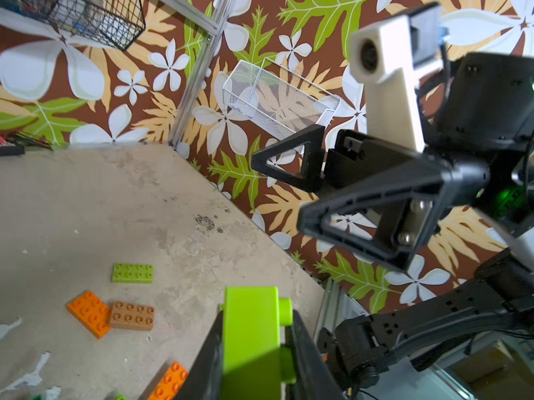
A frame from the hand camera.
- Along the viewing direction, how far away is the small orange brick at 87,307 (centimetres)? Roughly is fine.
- 32 cm.
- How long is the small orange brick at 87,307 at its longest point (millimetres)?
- 63 mm.
